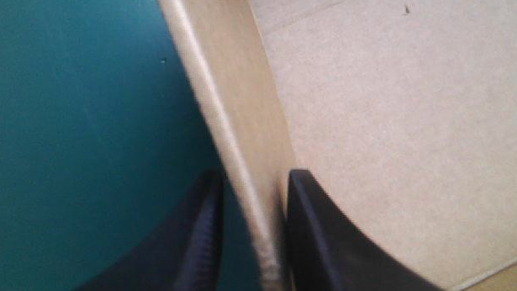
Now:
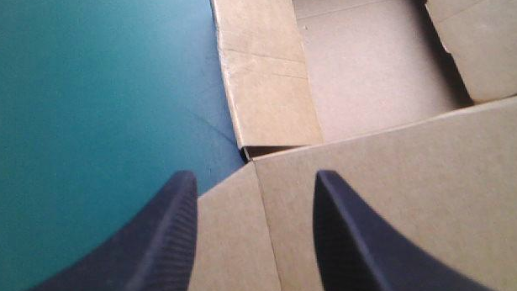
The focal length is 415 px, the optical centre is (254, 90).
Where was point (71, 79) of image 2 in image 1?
out of view
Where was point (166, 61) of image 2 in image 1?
out of view
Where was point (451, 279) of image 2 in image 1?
on the gripper
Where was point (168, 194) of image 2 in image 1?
on the gripper
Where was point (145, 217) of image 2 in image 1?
on the gripper
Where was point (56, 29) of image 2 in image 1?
out of view
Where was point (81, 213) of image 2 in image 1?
out of view
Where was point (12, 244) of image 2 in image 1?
out of view
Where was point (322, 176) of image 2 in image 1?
on the gripper
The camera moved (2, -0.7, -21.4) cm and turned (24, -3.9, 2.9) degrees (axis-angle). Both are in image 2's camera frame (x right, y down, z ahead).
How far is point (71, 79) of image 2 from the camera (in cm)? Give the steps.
In image 1: out of view, so can't triangulate
Estimated depth ≈ 44.6 cm
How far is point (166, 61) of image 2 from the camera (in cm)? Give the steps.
In image 1: out of view, so can't triangulate
Estimated depth ≈ 45.1 cm
